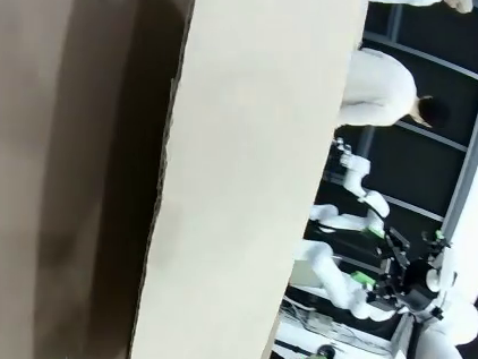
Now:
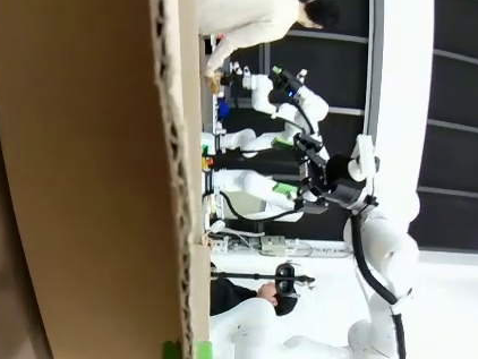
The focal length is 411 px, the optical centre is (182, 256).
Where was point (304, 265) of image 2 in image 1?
[345, 353]
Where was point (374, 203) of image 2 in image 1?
[439, 316]
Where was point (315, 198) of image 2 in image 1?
[387, 296]
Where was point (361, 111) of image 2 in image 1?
[442, 218]
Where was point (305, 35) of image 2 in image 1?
[411, 129]
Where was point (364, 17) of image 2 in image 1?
[469, 126]
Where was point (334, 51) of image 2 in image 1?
[433, 152]
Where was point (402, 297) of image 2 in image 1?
out of view
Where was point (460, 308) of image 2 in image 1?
out of view
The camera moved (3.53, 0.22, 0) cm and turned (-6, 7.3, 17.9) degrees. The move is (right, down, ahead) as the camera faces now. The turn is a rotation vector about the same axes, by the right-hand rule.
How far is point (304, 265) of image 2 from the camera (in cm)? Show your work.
In image 1: (345, 353)
Lens distortion: too large to triangulate
Estimated depth ≈ 526.9 cm
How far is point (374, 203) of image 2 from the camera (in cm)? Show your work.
In image 1: (439, 316)
Lens distortion: too large to triangulate
Estimated depth ≈ 72.1 cm
